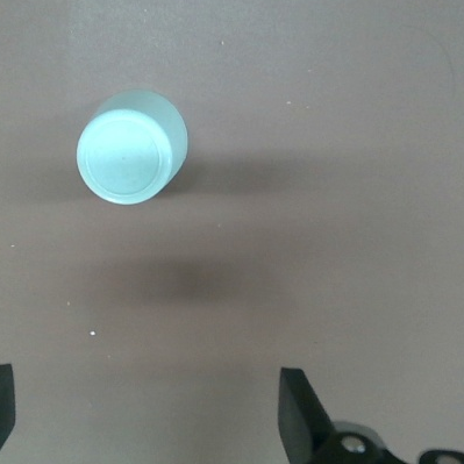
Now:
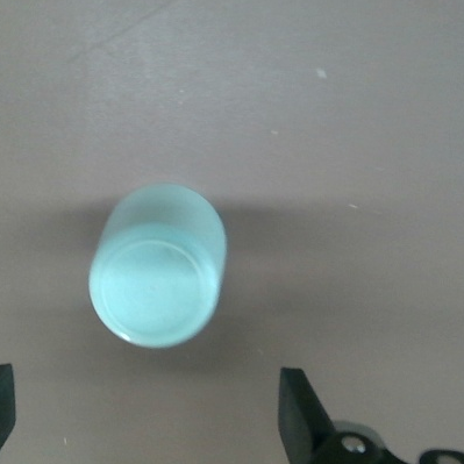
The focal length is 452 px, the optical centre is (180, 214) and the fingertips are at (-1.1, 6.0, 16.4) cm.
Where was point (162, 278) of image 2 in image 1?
[131, 152]
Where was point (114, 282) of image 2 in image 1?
[95, 154]
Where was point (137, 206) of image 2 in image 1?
[113, 100]
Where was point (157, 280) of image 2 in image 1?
[127, 153]
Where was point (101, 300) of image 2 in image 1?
[86, 168]
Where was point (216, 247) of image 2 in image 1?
[175, 131]
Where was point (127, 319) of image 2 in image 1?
[105, 182]
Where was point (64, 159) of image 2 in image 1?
[52, 72]
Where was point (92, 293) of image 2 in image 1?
[79, 163]
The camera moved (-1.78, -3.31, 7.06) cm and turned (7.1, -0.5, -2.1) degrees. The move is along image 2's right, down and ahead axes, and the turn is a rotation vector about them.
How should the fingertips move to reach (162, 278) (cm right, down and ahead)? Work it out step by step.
Match in image 1: (131, 152)
Lens distortion: small
Corrected for the turn = (131, 152) rotated by (-7.1, 0.5, 2.1) degrees = (137, 207)
Shift in y = 207 - 278 = -71 px
Pixels from centre = 207 - 214 = -7 px
Depth = (focal length · move down - pixels from centre · move ahead) / shift = (452 · (-3.31) - (-7) · 7.06) / (-71) = (-1496.12 - (-49.42)) / (-71) = -1446.7 / (-71) = 20.4 cm
Right of the camera = (x - centre x) · depth / focal length = (162 - 180) · 20.4 / 452 = -0.8 cm
Down from the camera = (y - centre y) · depth / focal length = (278 - 214) · 20.4 / 452 = 2.9 cm
Offset = (right, down, depth) - fingertips = (-0.8, 2.9, 20.4) - (-1.1, 6.0, 16.4) = (0.3, -3.1, 4.0) cm
Would closing now pinch that exact spot? no
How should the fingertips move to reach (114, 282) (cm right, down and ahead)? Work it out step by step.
Match in image 1: (95, 154)
Lens distortion: small
Corrected for the turn = (95, 154) rotated by (-7.1, 0.5, 2.1) degrees = (101, 207)
Shift in y = 207 - 282 = -75 px
Pixels from centre = 207 - 214 = -7 px
Depth = (focal length · move down - pixels from centre · move ahead) / shift = (452 · (-3.31) - (-7) · 7.06) / (-75) = (-1496.12 - (-49.42)) / (-75) = -1446.7 / (-75) = 19.3 cm
Right of the camera = (x - centre x) · depth / focal length = (114 - 180) · 19.3 / 452 = -2.8 cm
Down from the camera = (y - centre y) · depth / focal length = (282 - 214) · 19.3 / 452 = 2.9 cm
Offset = (right, down, depth) - fingertips = (-2.8, 2.9, 19.3) - (-1.1, 6.0, 16.4) = (-1.7, -3.1, 2.9) cm
Would closing now pinch that exact spot? no
